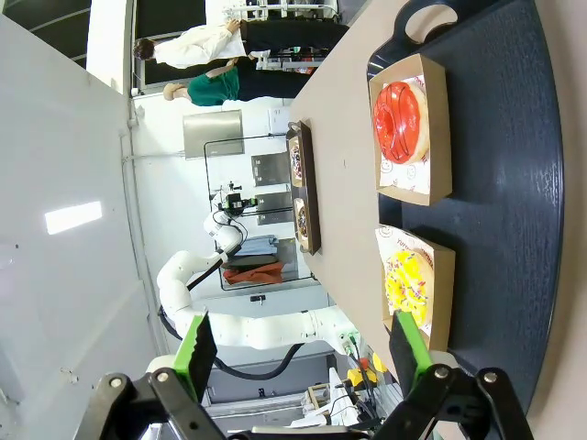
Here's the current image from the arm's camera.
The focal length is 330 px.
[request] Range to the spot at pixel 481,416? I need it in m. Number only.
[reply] 0.080
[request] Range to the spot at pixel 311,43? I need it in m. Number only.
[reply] 2.167
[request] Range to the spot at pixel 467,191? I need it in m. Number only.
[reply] 0.280
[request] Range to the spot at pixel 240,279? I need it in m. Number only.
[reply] 4.100
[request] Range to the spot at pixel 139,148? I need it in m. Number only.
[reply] 3.799
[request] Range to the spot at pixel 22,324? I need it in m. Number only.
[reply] 1.494
